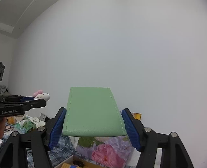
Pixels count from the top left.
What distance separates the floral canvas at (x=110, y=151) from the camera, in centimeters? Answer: Around 39 centimeters.
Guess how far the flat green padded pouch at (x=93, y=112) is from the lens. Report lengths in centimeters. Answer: Around 12 centimeters.
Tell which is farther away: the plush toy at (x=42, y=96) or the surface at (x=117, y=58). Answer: The surface at (x=117, y=58).
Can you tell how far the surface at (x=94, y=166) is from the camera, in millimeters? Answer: Around 326 millimeters.
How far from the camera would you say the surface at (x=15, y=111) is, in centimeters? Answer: Around 11 centimeters.
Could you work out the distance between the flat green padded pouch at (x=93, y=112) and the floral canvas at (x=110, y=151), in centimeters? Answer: Around 40 centimeters.
